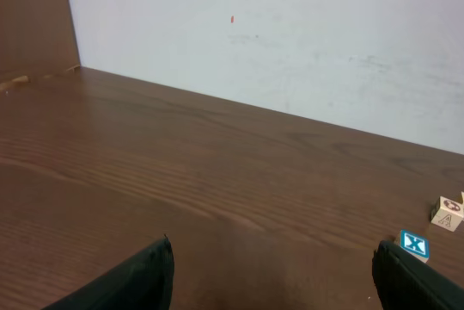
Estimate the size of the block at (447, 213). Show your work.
Actual size ≈ 3.9 cm
Edges: (442, 227), (453, 201)
Size in the image = √((453 − 442)² + (227 − 201)²) = 28 px
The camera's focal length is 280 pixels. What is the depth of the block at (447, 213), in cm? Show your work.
Depth = focal length × actual size / size in the image = 280 × 3.9 / 28 = 39.0 cm
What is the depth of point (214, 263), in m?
0.277
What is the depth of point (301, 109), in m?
0.607
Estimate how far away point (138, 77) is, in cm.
63.8
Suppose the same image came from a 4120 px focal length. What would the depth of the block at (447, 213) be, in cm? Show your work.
Depth = focal length × actual size / size in the image = 4120 × 3.9 / 28 = 573.9 cm
